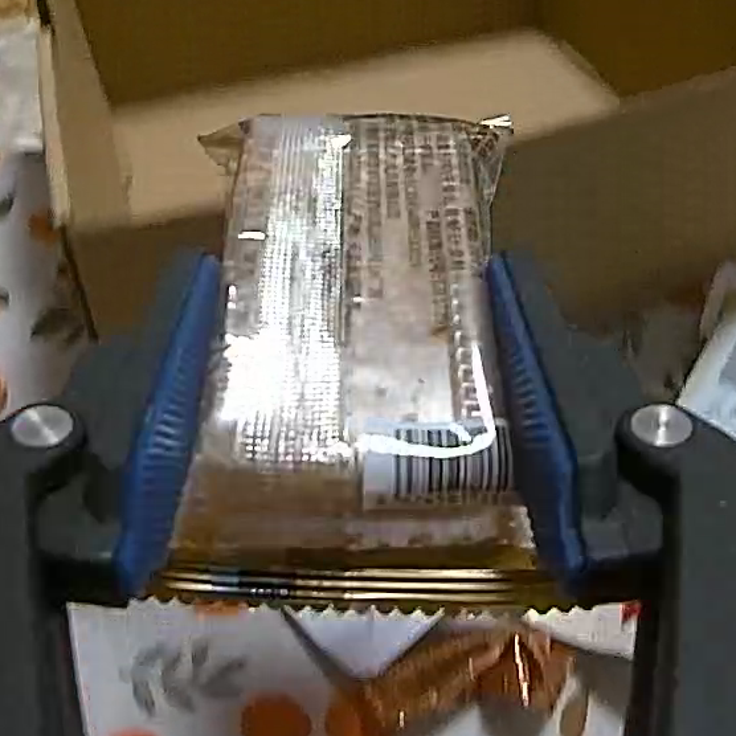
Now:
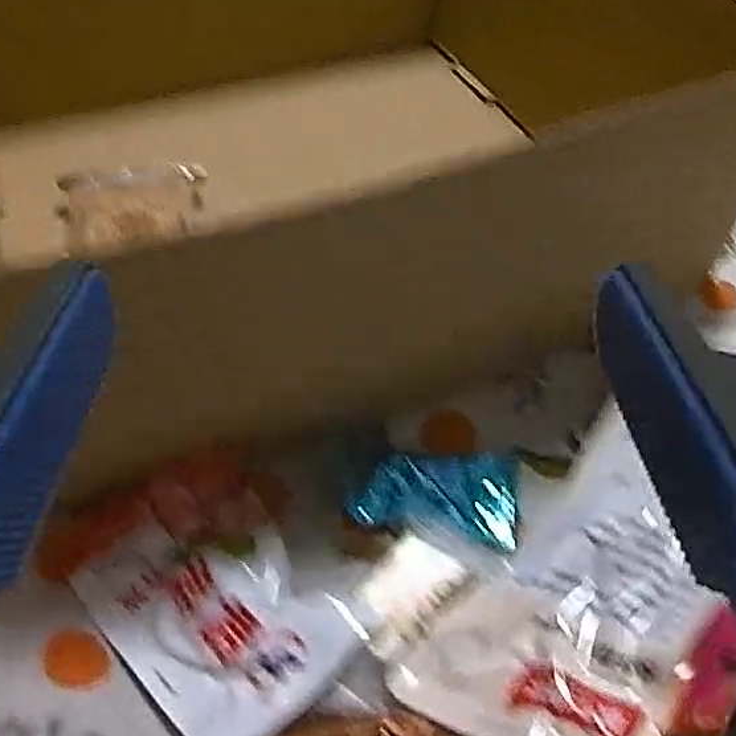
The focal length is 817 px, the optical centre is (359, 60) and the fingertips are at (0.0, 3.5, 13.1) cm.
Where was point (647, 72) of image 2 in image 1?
[735, 47]
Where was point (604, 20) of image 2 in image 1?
[693, 1]
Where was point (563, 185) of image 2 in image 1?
[657, 151]
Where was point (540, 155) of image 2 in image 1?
[637, 122]
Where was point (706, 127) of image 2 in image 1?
out of view
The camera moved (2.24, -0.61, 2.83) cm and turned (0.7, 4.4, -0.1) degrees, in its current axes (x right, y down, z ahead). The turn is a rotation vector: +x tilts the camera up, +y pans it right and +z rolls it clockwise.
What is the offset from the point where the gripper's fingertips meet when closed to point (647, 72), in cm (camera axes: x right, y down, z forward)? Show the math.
Same point in image 1: (735, 47)
Lens distortion: too large to triangulate
Depth ~ 34.4 cm
Right of the camera ~ 12.7 cm
Down from the camera ~ 0.5 cm
From the fingertips = (right, down, depth) - fingertips = (12.7, 0.5, 34.4) - (0.0, 3.5, 13.1) = (12.7, -3.0, 21.3) cm
Would closing now pinch that exact spot? no
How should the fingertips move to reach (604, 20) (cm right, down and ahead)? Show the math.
Same point in image 1: (693, 1)
Lens distortion: too large to triangulate
Depth ~ 36.5 cm
Right of the camera ~ 11.3 cm
Down from the camera ~ -1.8 cm
From the fingertips = (right, down, depth) - fingertips = (11.3, -1.8, 36.5) - (0.0, 3.5, 13.1) = (11.3, -5.3, 23.4) cm
Would closing now pinch that exact spot? no
